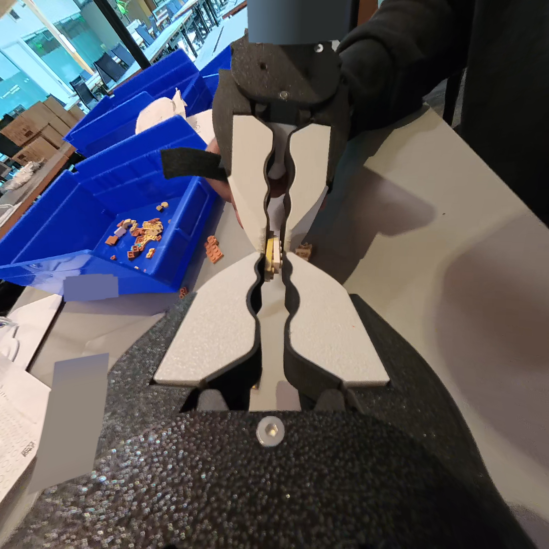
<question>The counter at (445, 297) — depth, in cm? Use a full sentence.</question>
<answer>The range from the camera to the counter at (445, 297) is 15.9 centimetres.</answer>
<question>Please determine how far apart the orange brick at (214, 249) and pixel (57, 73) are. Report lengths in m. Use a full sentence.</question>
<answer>A string stretched from the orange brick at (214, 249) to pixel (57, 73) would measure 7.416 metres.</answer>
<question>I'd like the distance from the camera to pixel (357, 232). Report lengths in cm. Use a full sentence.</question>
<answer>Pixel (357, 232) sits 21.6 centimetres from the camera.</answer>
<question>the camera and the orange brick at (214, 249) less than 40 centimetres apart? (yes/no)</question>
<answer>yes</answer>
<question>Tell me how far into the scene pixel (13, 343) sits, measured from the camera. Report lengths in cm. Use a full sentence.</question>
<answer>Looking through the camera, pixel (13, 343) is about 36.0 centimetres away.</answer>
